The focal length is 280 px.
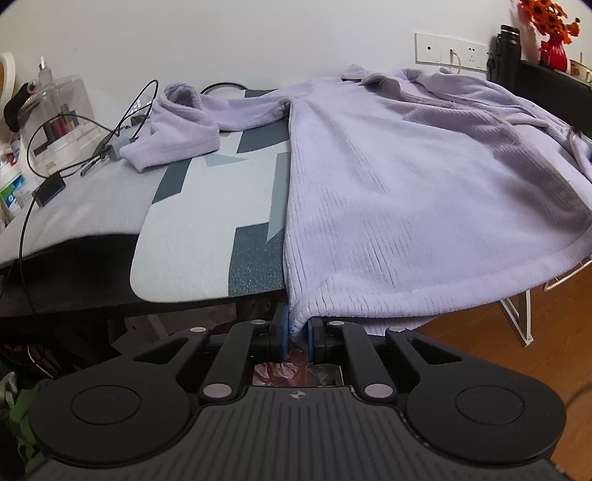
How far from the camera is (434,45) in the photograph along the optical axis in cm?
57.4

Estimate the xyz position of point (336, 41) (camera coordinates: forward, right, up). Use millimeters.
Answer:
(569, 101, 539)

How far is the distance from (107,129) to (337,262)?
29.57 inches

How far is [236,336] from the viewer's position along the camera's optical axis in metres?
0.09

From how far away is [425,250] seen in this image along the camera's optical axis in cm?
17.4

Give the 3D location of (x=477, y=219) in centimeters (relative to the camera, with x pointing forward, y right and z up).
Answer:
(19.1, 14.6, 2.3)

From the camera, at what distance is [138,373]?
2.44 inches

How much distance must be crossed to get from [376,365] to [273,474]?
0.05m

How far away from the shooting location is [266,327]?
106 mm

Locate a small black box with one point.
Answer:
(47,191)

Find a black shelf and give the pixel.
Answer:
(544, 93)

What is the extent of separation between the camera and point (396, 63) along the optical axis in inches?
24.49

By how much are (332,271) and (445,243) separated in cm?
8.6

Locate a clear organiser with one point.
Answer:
(59, 115)

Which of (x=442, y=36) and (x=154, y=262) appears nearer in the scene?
(x=154, y=262)

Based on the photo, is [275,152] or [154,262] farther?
[275,152]

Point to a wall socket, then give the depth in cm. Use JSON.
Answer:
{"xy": [450, 58], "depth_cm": 59.6}

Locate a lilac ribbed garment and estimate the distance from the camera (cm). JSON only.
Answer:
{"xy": [407, 192], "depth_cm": 21.4}

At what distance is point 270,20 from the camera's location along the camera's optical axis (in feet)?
1.67

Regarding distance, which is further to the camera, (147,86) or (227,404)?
(147,86)

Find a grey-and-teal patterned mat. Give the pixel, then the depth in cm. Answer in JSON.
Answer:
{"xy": [207, 229], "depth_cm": 23.1}

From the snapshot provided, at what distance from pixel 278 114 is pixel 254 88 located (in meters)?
0.29

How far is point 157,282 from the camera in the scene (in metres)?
0.20
